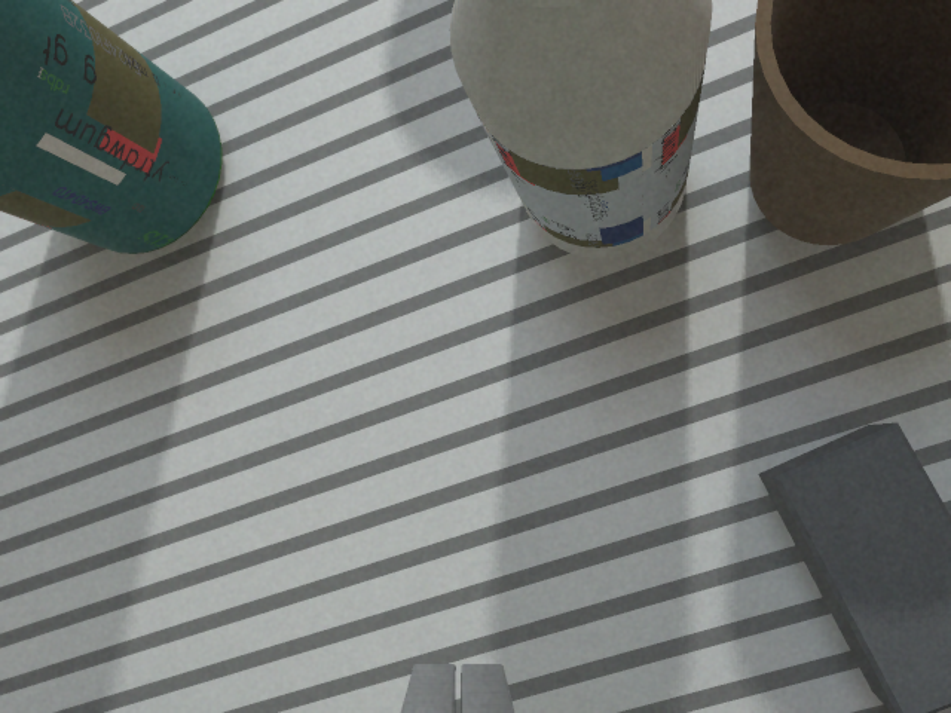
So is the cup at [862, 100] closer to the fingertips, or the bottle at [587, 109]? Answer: the bottle
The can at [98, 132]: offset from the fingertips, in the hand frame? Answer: 102 millimetres to the left, 100 millimetres up and 108 millimetres forward, relative to the hand.
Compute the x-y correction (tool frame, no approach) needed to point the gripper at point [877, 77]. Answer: 119 millimetres to the right and 116 millimetres up.
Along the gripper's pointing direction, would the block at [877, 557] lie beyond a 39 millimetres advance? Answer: Yep.
